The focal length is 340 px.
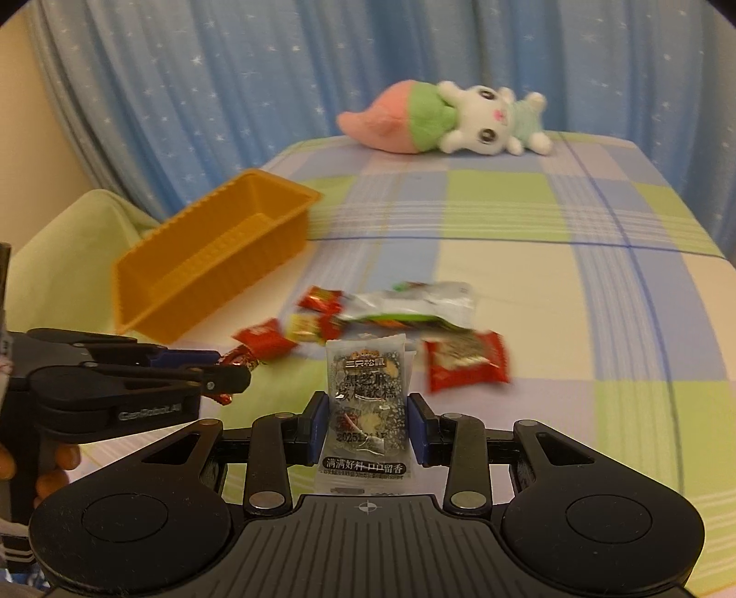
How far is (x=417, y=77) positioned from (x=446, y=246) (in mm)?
610

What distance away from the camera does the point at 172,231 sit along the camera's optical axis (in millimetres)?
444

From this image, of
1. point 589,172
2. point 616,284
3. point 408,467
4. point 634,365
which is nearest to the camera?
point 408,467

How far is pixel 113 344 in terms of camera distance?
7.24 inches

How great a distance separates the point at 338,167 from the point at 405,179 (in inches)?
6.24

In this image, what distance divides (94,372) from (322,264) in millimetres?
292

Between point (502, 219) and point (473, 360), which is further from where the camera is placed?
point (502, 219)

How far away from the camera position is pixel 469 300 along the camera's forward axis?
11.63 inches

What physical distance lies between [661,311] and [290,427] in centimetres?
33.0

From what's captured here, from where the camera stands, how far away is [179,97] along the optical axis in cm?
82.4

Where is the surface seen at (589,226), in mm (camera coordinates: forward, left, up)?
(333, -262, 109)

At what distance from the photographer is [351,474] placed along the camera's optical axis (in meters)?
0.128

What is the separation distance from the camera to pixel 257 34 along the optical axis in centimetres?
60.3

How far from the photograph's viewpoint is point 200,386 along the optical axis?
158 mm

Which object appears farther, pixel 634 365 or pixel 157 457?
pixel 634 365

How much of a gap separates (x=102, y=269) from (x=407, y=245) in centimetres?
120.9

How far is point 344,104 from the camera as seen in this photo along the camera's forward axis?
0.726 m

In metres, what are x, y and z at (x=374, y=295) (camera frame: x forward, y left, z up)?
(0.298, -0.006, 0.020)

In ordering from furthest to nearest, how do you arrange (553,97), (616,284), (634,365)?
(553,97) > (616,284) > (634,365)

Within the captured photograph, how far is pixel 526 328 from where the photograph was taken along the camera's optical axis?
266mm

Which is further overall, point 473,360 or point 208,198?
point 208,198

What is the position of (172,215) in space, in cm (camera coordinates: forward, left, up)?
(118.6, 78.3, 41.7)

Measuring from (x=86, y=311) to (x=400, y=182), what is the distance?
118.2 cm
